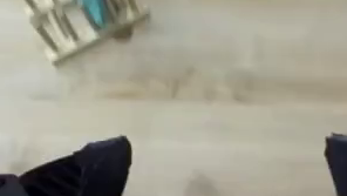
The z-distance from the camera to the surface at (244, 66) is 49 centimeters.
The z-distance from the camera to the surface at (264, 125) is 46 centimeters.
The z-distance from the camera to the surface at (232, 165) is 44 centimeters.
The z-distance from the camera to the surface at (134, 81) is 50 centimeters.
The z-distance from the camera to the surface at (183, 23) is 52 centimeters.
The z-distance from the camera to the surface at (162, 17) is 53 centimeters.
